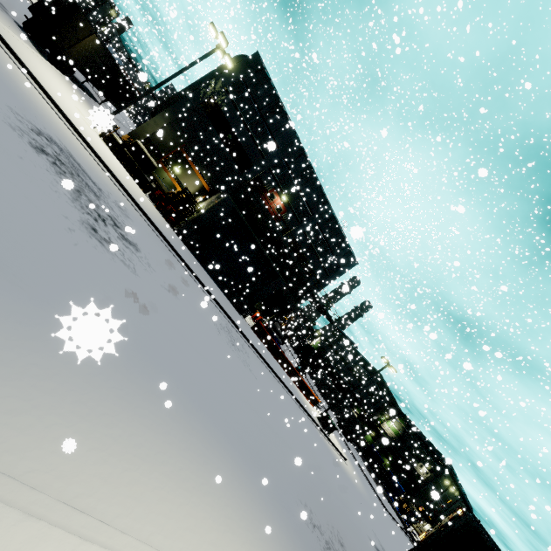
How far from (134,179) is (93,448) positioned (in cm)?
1887

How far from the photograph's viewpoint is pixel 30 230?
5729mm

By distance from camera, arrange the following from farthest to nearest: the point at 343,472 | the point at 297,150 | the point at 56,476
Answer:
1. the point at 297,150
2. the point at 343,472
3. the point at 56,476

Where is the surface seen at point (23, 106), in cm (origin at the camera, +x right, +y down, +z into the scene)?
(-884, -591, 980)

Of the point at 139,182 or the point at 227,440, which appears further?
the point at 139,182

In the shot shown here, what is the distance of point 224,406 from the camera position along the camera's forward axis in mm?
9165

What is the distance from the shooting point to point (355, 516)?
16.7 m

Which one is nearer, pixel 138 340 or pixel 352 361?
pixel 138 340

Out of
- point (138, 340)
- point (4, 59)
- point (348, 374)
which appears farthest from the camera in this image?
point (348, 374)

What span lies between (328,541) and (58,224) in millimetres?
13337

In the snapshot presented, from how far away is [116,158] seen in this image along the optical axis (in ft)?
60.0

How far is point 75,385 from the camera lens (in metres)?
4.30

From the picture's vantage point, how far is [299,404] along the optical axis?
2413cm

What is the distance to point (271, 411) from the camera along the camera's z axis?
14.2 meters

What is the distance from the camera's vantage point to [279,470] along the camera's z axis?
395 inches

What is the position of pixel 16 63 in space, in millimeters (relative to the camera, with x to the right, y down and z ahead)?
(-11249, -9204, 12138)

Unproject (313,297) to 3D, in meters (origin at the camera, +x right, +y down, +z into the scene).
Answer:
(4.83, 2.74, 35.18)

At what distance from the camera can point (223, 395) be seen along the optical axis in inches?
380

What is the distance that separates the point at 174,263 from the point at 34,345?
465 inches

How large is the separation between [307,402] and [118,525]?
27.9 m

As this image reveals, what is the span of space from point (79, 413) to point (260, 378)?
1376 centimetres

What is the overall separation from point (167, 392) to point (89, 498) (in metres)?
3.13
